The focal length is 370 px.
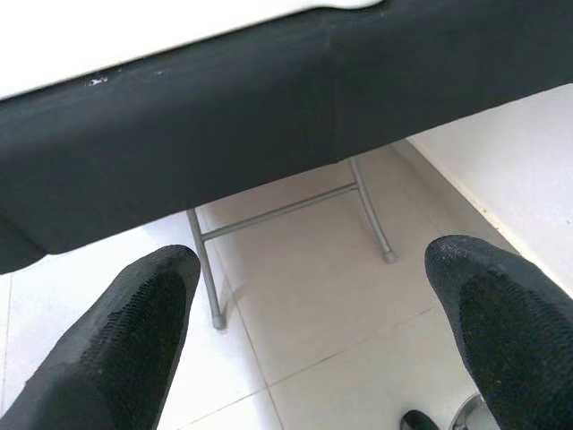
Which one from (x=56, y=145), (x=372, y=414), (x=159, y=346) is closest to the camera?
(x=159, y=346)

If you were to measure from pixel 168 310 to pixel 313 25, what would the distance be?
25.9 centimetres

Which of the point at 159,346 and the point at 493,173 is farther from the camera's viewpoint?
the point at 493,173

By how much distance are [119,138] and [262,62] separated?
125 mm

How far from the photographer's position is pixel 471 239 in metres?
0.093

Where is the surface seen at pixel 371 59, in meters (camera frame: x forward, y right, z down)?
(0.302, 0.067, -0.130)

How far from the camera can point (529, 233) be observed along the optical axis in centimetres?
81.5

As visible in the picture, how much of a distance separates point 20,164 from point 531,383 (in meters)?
0.327

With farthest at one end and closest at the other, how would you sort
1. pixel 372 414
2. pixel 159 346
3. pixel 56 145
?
pixel 372 414 > pixel 56 145 > pixel 159 346

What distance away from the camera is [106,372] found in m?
0.061

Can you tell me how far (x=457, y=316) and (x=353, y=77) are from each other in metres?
0.266

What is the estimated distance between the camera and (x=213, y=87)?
0.271m

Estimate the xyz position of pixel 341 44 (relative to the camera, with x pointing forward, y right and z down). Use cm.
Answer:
(28.5, 4.0, -13.4)

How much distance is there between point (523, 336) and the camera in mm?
66

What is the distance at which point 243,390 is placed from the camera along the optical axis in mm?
844

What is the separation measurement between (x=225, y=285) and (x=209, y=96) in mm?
792

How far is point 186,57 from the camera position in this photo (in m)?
0.263

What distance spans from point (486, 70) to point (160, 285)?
376 mm

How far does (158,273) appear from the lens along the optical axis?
0.082 meters

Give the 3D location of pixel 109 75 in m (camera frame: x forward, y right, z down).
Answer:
(0.264, -0.131, -0.102)

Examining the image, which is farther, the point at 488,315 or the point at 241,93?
the point at 241,93

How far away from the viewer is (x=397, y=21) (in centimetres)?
28.4

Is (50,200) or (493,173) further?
(493,173)
